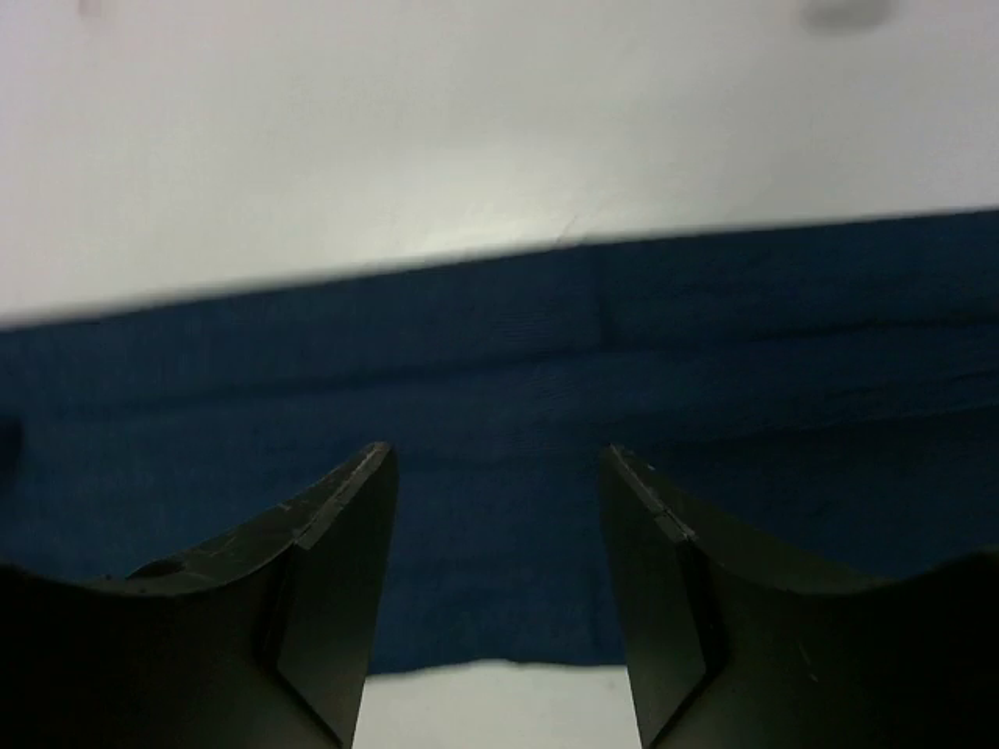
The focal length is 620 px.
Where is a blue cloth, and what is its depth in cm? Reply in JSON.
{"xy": [806, 373], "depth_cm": 24.2}
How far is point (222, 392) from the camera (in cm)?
31.5
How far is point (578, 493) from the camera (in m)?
0.276
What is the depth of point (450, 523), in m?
0.300
